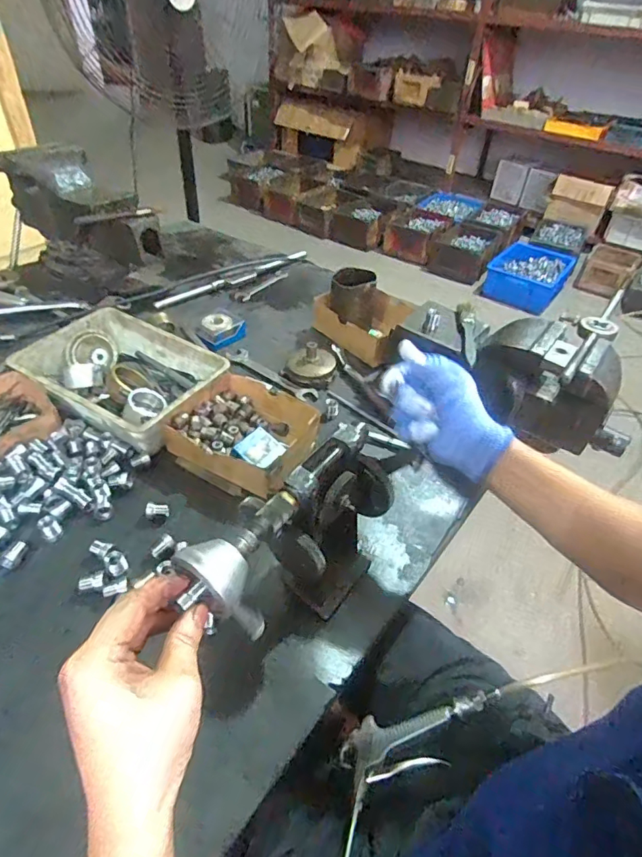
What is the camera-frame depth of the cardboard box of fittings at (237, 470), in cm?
62.6
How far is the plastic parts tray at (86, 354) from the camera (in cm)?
66.5
